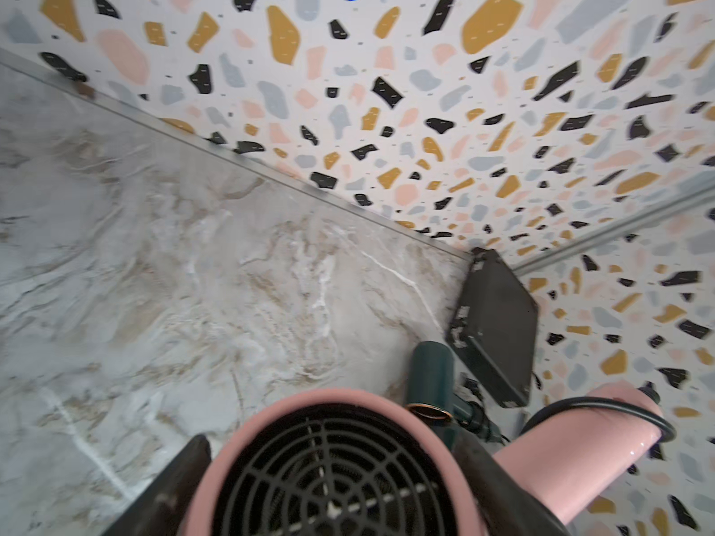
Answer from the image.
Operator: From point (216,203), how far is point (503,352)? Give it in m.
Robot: 0.620
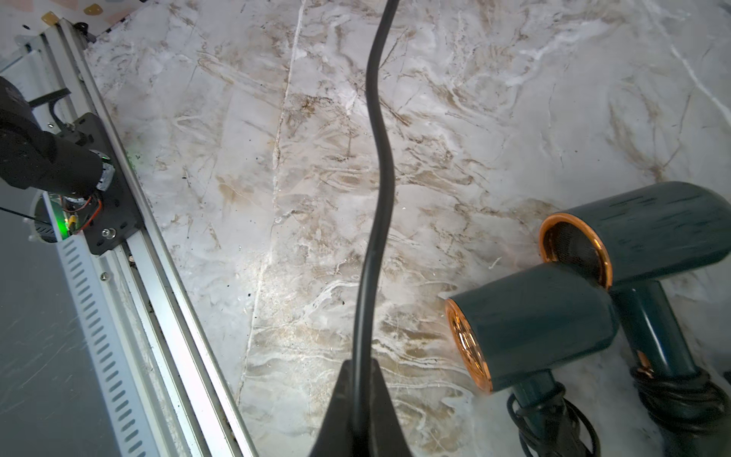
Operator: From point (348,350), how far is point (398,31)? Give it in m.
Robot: 0.383
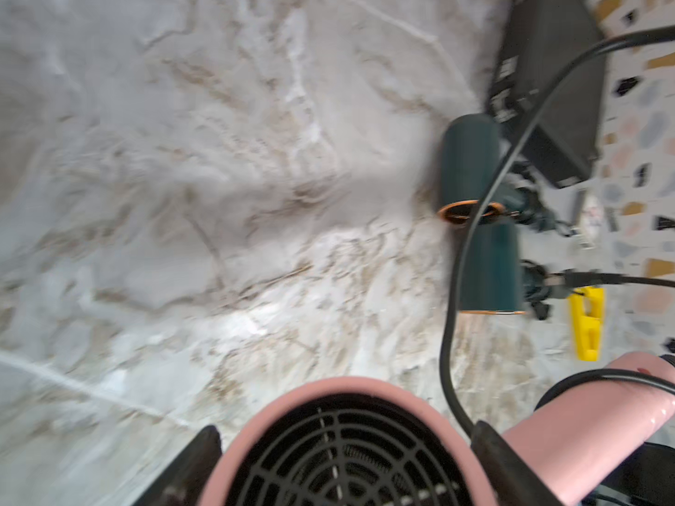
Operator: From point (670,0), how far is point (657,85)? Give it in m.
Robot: 0.125
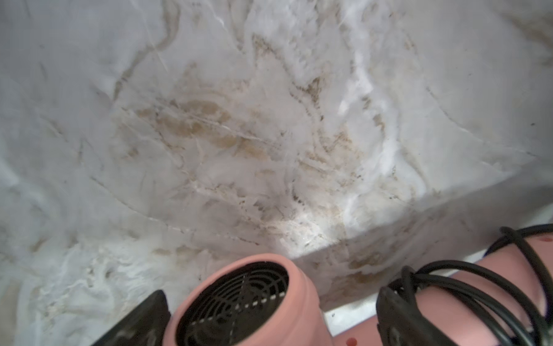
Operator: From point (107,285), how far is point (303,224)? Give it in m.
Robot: 0.122
